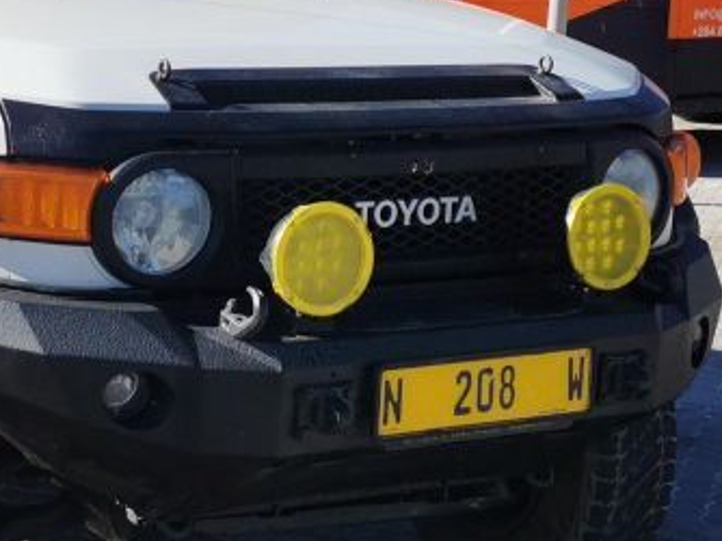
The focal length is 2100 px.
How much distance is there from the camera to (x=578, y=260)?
168 inches

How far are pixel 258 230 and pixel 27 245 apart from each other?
452 mm

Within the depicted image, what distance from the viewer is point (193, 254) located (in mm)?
3915

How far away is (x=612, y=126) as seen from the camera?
14.5 feet

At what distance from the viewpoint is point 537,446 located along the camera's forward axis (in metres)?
4.37

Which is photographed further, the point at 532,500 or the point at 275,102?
the point at 532,500

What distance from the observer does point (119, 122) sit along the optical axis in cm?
383

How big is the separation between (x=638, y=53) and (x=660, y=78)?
0.21m

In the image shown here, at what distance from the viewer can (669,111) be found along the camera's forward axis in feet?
15.3

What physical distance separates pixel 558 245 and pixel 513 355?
13.8 inches

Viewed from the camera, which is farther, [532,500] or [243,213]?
[532,500]

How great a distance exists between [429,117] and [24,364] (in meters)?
0.95

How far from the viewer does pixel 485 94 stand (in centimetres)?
432

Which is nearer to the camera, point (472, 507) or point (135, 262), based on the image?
point (135, 262)

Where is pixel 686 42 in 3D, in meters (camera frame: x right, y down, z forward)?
(1.85, -1.30, 12.01)

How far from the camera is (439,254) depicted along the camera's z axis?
13.9 feet

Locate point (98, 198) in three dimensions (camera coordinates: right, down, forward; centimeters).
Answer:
(-48, -13, 381)

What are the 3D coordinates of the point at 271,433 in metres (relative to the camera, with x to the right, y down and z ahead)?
(-0.17, 0.30, 3.87)

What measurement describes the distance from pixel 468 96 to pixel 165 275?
0.79 metres

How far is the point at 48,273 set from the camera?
3853mm

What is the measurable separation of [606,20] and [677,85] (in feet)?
1.99
